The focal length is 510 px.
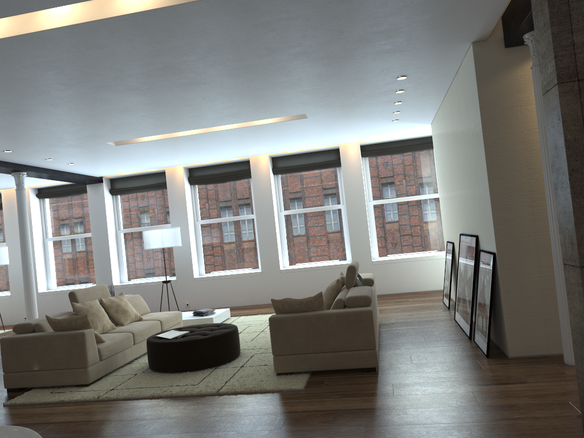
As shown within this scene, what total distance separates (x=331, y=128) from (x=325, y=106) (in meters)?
1.53

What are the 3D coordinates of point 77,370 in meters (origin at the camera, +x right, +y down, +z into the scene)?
(-2.22, 1.57, 5.23)

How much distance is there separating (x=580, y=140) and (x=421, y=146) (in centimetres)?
734

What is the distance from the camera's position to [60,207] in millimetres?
11474

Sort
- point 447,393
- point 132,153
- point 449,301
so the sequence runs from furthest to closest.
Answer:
point 132,153, point 449,301, point 447,393

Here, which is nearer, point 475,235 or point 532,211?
point 532,211

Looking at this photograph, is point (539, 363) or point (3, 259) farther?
point (3, 259)

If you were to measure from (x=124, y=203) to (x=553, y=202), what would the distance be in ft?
29.8

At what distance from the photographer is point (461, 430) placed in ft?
10.7

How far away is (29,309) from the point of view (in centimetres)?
849

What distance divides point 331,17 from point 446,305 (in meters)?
5.22

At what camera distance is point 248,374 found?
502 centimetres

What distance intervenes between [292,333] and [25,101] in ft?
11.8

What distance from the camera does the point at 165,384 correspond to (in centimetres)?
499

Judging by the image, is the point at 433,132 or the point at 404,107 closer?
the point at 404,107

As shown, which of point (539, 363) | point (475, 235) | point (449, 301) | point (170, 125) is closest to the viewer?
point (539, 363)

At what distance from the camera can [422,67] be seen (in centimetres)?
544

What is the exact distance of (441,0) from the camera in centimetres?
381

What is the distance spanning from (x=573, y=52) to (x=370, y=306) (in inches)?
114

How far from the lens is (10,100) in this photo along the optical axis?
16.6 feet

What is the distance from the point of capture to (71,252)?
11.4 m

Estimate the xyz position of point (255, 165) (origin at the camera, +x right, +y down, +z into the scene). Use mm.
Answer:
(-738, -1087, 10308)

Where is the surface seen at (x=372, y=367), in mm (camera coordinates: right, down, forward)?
(756, 1392, 4738)
